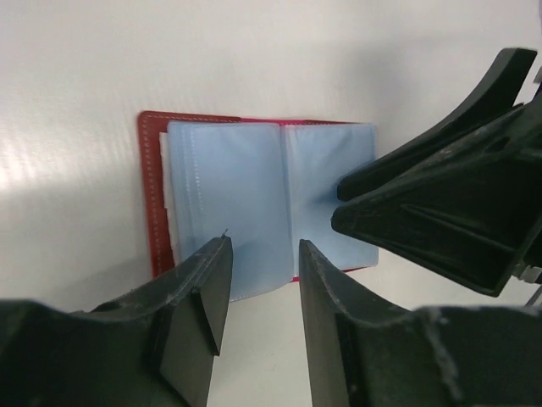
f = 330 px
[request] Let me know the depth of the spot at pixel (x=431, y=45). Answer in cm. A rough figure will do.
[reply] 30 cm
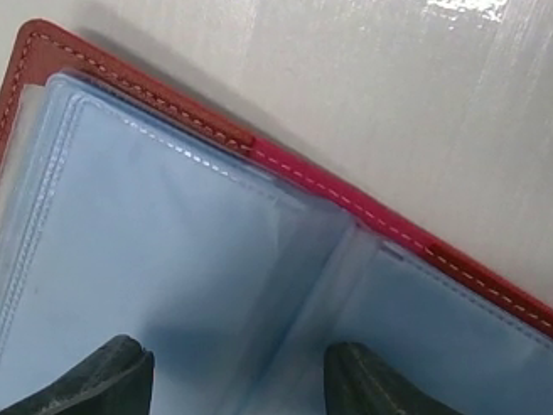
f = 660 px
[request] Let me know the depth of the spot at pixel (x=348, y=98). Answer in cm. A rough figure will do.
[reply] 14 cm
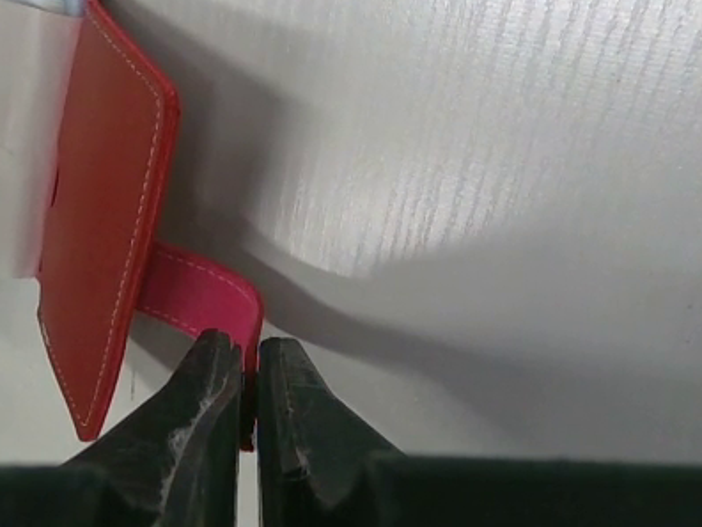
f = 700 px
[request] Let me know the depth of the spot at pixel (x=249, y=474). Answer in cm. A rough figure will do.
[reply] 20 cm
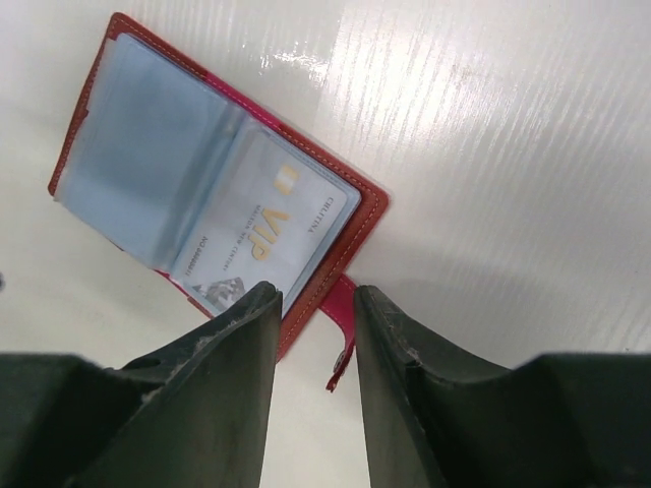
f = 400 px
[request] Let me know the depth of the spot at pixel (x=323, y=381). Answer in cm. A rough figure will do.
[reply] 20 cm
